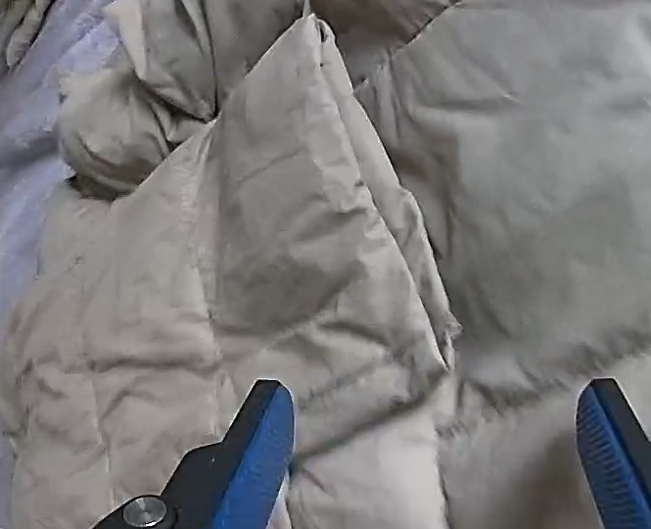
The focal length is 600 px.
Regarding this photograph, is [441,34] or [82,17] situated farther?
[82,17]

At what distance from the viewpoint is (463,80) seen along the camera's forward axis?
0.172 m

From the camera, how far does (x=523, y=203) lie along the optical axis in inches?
5.99

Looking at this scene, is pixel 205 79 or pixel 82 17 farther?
pixel 82 17

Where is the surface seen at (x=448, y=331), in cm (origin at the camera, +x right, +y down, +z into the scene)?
(3.4, 1.9, 16.6)

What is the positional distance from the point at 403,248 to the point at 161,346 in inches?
4.62

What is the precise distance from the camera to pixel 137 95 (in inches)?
11.13

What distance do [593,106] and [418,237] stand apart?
0.064m

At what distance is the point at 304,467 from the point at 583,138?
135 mm

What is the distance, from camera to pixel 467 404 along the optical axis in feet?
0.516

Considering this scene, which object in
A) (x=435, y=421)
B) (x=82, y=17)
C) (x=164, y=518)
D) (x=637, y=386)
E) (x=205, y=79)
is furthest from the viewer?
(x=82, y=17)

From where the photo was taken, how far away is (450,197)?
0.172 metres

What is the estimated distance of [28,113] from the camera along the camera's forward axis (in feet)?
1.808

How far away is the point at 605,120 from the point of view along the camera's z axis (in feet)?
0.450

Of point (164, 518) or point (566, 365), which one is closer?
point (164, 518)

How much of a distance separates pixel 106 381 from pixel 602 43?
243 millimetres

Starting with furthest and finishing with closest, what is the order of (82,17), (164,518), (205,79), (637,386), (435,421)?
(82,17)
(205,79)
(435,421)
(637,386)
(164,518)

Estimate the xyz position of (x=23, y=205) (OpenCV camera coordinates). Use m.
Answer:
(-0.295, -0.053, 0.528)

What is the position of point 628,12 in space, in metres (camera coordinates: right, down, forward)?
(0.078, -0.068, 0.135)

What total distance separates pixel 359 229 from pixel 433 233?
0.074 feet

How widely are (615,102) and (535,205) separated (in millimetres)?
34

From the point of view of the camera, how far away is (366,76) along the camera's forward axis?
211mm

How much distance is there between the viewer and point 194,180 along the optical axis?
0.812 ft
